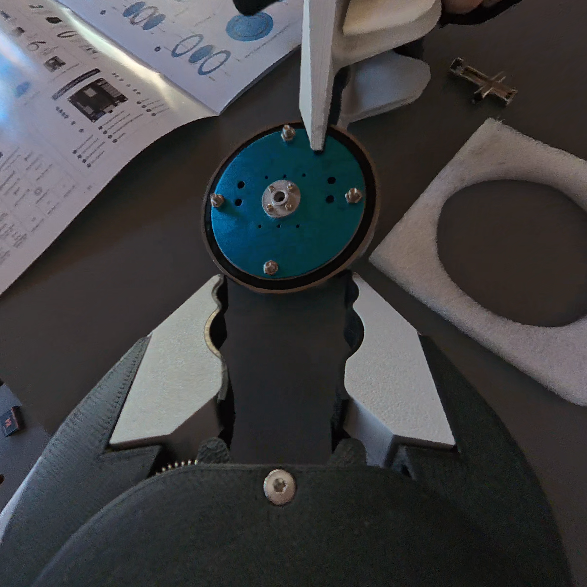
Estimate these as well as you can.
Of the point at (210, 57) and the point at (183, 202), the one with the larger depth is the point at (210, 57).
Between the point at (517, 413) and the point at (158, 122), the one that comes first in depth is the point at (517, 413).
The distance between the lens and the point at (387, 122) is 0.187 m.
